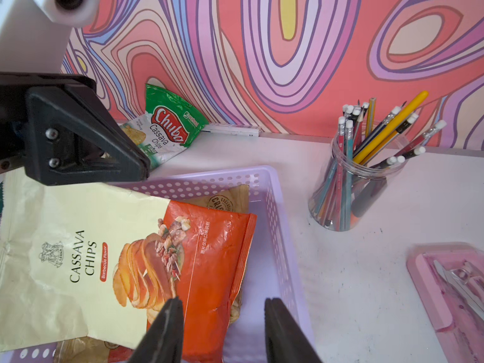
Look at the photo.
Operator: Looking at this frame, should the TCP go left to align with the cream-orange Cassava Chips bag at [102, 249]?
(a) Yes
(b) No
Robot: a
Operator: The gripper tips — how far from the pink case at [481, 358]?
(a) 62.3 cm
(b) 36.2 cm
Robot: b
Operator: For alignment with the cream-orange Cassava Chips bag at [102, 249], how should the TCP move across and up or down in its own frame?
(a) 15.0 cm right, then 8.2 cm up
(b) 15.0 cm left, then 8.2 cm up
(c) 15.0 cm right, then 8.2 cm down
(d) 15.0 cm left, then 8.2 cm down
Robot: d
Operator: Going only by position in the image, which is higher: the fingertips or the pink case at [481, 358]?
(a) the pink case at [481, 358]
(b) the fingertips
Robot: b
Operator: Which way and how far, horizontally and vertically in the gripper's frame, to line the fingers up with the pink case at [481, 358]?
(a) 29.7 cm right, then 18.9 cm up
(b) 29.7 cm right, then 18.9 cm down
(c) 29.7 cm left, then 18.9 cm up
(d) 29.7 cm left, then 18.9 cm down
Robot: b
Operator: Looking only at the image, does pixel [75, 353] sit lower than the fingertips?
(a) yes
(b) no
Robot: a
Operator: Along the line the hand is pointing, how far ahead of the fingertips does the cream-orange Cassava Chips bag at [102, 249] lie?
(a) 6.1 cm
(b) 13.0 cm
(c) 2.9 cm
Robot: b
